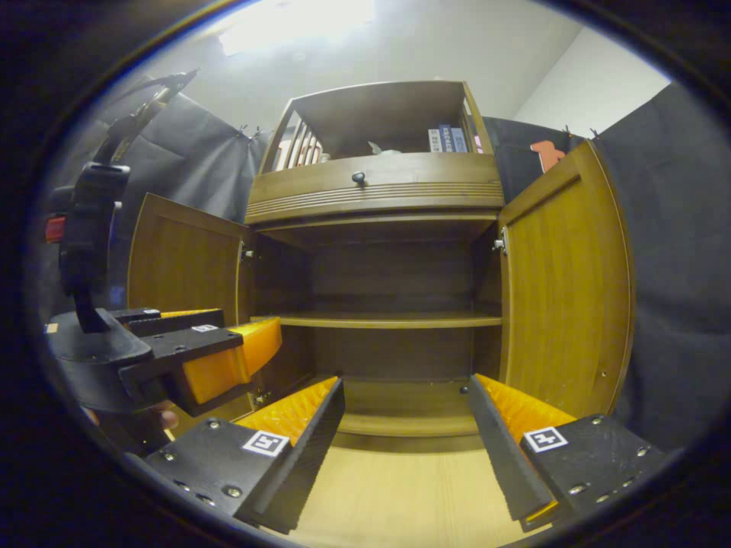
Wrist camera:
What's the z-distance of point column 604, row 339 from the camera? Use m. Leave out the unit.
0.131
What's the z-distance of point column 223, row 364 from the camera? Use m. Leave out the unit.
0.130
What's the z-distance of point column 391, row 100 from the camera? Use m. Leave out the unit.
0.661
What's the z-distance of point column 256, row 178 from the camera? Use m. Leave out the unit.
0.539
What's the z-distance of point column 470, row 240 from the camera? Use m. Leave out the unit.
0.667
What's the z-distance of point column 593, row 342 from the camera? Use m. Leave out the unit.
0.148
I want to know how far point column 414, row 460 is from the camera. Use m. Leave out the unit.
0.374
